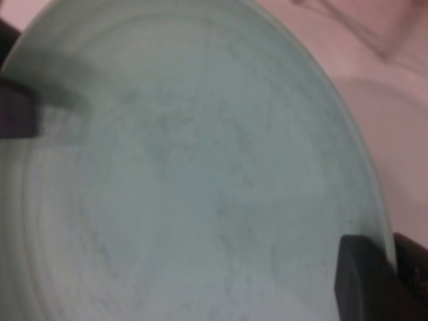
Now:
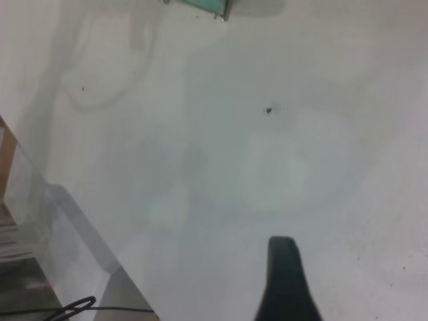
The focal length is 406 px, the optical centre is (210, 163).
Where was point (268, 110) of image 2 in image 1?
out of view
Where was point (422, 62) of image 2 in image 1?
out of view
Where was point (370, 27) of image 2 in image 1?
out of view
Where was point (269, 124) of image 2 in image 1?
out of view
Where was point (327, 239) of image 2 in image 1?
out of view
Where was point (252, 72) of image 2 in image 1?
out of view
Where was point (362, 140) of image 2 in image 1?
out of view
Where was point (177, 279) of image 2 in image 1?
out of view
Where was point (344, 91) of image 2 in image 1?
out of view
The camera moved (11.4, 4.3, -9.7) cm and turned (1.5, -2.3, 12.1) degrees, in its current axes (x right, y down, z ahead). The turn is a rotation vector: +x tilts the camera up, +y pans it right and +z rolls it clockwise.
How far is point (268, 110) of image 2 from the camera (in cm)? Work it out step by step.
Match in image 1: out of view, so can't triangulate
Depth ≈ 31.6 cm
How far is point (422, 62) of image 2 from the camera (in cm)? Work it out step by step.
Match in image 1: out of view, so can't triangulate
Depth ≈ 24.1 cm
